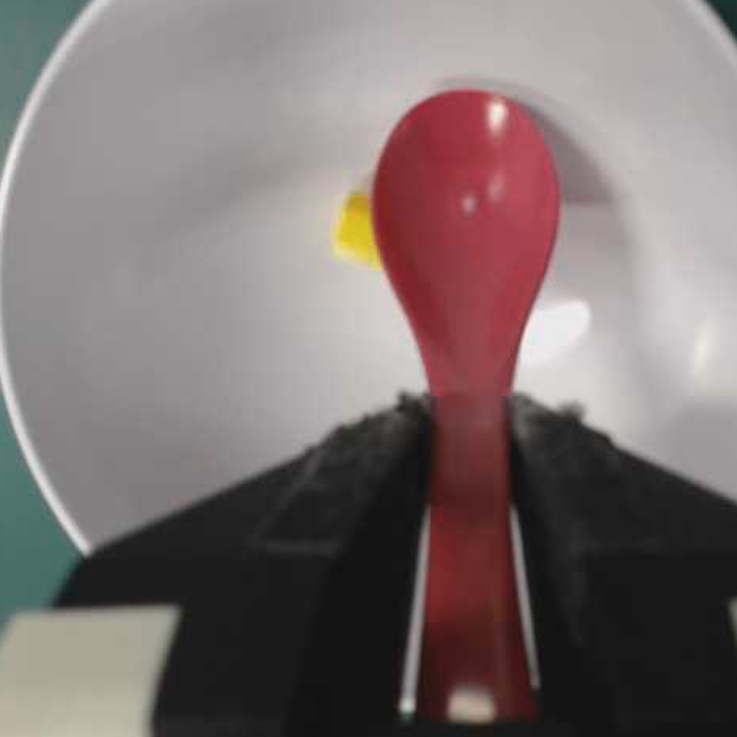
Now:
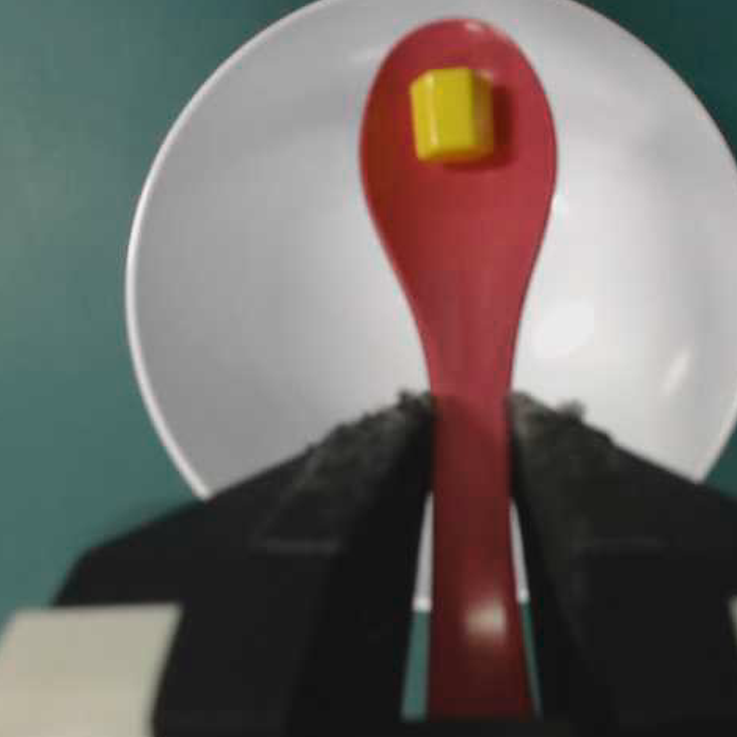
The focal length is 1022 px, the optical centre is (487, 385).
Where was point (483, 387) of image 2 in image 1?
moved
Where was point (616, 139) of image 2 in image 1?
[579, 63]
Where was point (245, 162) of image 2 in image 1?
[125, 158]
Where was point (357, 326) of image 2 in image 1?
[304, 336]
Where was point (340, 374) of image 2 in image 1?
[289, 398]
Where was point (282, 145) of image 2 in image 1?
[168, 130]
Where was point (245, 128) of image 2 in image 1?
[113, 115]
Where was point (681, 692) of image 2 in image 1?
on the gripper
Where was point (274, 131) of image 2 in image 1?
[153, 114]
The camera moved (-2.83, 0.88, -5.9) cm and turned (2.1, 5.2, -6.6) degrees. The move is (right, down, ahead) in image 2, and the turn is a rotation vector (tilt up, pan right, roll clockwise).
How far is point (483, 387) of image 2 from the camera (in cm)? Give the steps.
In image 1: it moved, so can't triangulate
Depth ≈ 16.6 cm
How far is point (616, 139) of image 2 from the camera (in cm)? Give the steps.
In image 1: (579, 63)
Lens distortion: small
Corrected for the turn = (579, 63) rotated by (-2.1, -5.2, 6.6) degrees = (519, 112)
Parallax in x = 519 - 616 = -97 px
Pixels from centre = 519 - 487 = 32 px
Depth = (focal length × move right - pixels from centre × move ahead) / parallax = (1022 × (-2.83) - 32 × (-5.9)) / (-97) = (-2892.26 - (-188.8)) / (-97) = -2703.46 / (-97) = 27.9 cm
